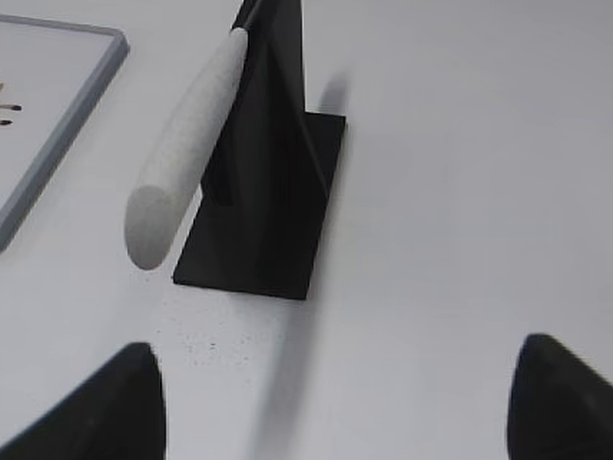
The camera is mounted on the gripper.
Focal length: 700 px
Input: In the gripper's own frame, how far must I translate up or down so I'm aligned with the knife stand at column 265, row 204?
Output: The gripper should go 7.0 centimeters down.
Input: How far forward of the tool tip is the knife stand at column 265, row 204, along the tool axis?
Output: Around 27.8 centimeters to go.
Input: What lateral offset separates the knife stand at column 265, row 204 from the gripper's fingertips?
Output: 3.8 centimeters left, approximately.
